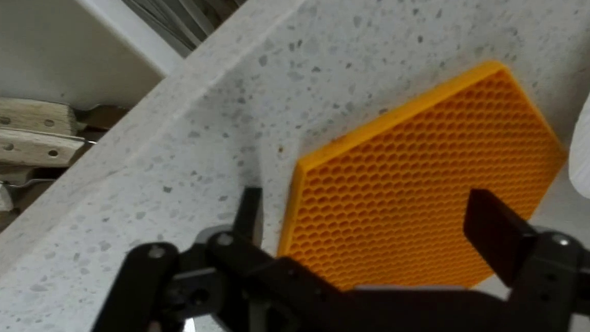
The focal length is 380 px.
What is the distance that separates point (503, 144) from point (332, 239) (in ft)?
0.33

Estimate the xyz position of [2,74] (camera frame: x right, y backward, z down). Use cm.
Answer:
(-18.1, -23.0, -5.7)

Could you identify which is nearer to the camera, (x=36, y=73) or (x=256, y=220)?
(x=256, y=220)

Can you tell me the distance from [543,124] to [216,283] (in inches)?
7.05

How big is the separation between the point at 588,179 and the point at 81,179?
0.27m

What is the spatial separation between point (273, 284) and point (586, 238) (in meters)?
0.34

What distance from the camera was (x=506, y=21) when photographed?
157 millimetres

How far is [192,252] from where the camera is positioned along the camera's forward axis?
0.12m

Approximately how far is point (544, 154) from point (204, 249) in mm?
196

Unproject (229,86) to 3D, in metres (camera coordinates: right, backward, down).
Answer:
(-0.022, -0.127, -0.027)

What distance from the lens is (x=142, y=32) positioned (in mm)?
231

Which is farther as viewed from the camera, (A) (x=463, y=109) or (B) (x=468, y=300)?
(A) (x=463, y=109)

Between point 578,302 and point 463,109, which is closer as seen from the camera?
point 578,302

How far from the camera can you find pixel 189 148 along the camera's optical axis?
134 millimetres

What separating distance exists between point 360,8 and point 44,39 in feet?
0.66

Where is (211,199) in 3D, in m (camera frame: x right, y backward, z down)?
(-0.033, -0.150, 0.013)

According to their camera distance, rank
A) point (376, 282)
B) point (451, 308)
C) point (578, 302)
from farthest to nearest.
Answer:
point (376, 282) → point (578, 302) → point (451, 308)

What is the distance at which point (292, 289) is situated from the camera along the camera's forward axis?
8.6 cm

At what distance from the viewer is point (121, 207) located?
0.14m

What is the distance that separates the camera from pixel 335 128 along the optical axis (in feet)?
0.50

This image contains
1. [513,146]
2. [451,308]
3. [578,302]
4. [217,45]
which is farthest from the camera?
[513,146]

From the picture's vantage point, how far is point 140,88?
264 millimetres

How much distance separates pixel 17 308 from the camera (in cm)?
14.4
